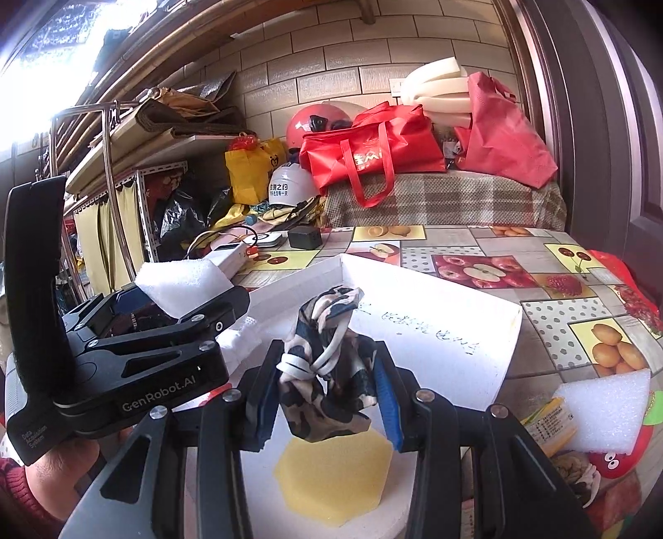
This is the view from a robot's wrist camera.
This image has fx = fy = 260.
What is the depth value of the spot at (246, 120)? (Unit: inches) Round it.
39 in

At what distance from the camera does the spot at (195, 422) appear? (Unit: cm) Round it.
7 cm

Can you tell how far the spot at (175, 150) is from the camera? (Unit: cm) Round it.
71 cm

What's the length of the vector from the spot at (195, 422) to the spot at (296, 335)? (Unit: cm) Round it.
5 cm

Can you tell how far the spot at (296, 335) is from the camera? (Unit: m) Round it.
0.11 m

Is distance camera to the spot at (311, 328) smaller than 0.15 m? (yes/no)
yes

